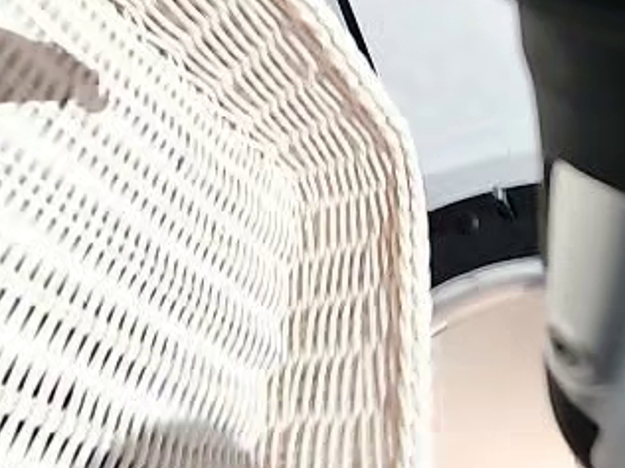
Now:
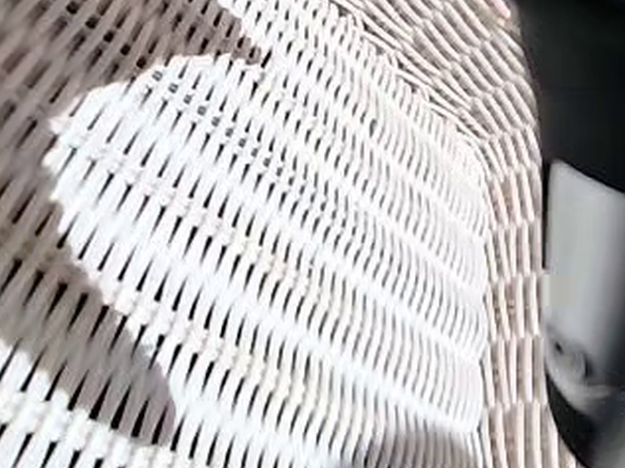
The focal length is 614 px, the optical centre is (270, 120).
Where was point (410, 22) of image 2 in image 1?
[229, 62]
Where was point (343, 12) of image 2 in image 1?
[162, 53]
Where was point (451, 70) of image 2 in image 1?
[270, 108]
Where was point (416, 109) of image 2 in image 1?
[232, 145]
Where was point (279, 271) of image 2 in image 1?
[61, 306]
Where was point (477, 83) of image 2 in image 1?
[296, 120]
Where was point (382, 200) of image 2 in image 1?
[184, 235]
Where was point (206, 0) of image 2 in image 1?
[12, 50]
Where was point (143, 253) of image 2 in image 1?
out of view
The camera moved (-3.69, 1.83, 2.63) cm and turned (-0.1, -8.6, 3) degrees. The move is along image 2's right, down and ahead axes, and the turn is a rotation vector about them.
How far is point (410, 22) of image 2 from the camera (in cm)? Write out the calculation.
Same point in image 1: (229, 62)
Lens distortion: small
With the camera's turn undone = (229, 62) rotated by (0.1, 8.6, -3) degrees = (318, 61)
Parallax in x = 318 - 410 = -92 px
Pixels from centre = 318 - 270 = 48 px
Depth = (focal length × move right - pixels from centre × move ahead) / parallax = (614 × (-3.69) - 48 × 2.63) / (-92) = (-2265.66 - 126.24) / (-92) = -2391.9 / (-92) = 26.0 cm
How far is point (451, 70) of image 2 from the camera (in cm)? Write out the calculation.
Same point in image 1: (270, 108)
Lens distortion: small
With the camera's turn undone = (270, 108) rotated by (0.1, 8.6, -3) degrees = (362, 104)
Parallax in x = 362 - 451 = -89 px
Pixels from centre = 362 - 270 = 92 px
Depth = (focal length × move right - pixels from centre × move ahead) / parallax = (614 × (-3.69) - 92 × 2.63) / (-89) = (-2265.66 - 241.96) / (-89) = -2507.62 / (-89) = 28.2 cm
